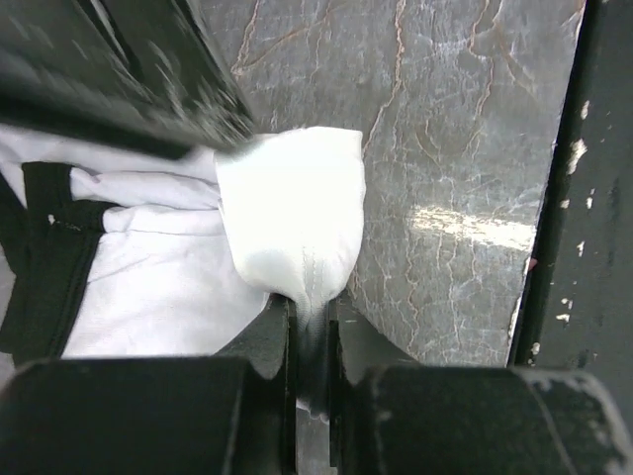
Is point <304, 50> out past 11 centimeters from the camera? yes
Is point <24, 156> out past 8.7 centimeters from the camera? yes
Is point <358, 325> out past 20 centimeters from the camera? no
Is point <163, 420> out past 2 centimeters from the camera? yes
